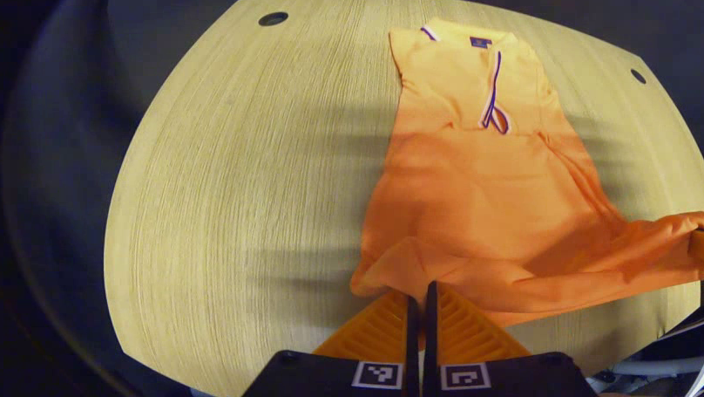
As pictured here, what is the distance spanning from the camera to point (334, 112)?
1.061 feet

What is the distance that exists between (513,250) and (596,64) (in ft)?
1.762

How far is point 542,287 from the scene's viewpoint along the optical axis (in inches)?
6.19

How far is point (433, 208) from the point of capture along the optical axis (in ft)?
0.863

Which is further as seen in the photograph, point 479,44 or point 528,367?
point 479,44

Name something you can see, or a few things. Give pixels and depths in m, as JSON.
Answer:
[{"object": "orange polo shirt", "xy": [487, 193], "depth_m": 0.264}, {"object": "wooden table", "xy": [239, 201], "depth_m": 0.285}]

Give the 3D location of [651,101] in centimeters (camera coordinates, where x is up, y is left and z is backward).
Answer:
(24.0, -66.2, -31.2)

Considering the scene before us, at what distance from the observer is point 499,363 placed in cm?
6.8

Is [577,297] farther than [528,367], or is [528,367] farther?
[577,297]

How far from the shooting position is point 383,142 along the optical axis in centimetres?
30.3

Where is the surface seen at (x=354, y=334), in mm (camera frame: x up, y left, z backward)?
(-66, 3, -108)

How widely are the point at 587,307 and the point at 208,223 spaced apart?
1.386 ft

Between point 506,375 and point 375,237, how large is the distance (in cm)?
20.0

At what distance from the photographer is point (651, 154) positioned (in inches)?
10.39

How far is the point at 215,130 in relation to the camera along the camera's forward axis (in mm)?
324

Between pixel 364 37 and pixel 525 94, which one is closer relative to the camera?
pixel 525 94

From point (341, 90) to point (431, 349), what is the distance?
1.105 feet

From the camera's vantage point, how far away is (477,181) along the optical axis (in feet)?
0.886
